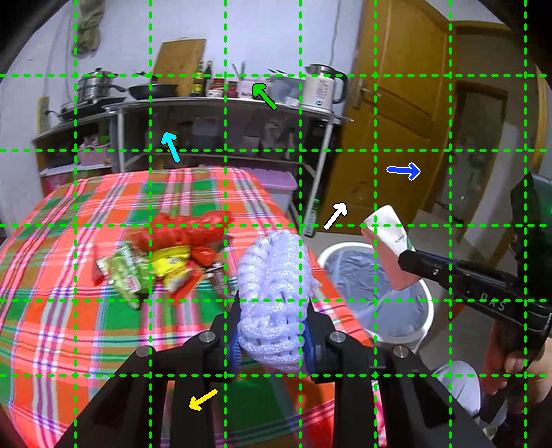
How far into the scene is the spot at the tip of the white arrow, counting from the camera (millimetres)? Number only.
1247
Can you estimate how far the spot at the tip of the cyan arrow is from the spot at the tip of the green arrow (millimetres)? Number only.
576
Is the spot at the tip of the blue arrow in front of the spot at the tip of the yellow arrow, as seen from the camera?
no
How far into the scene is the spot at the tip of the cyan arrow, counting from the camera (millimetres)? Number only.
1008
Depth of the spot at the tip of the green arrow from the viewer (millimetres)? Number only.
854
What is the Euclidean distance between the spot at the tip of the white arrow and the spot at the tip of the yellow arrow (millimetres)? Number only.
1315
